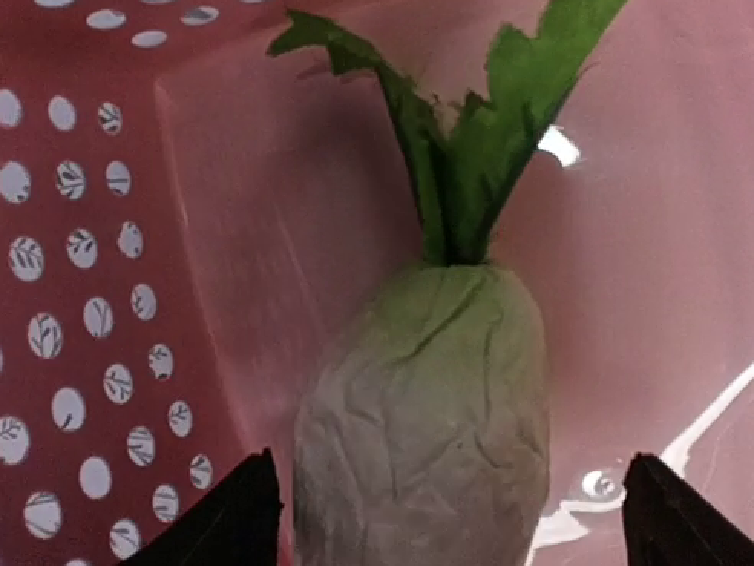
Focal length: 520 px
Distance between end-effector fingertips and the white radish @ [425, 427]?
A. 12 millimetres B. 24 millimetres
B.
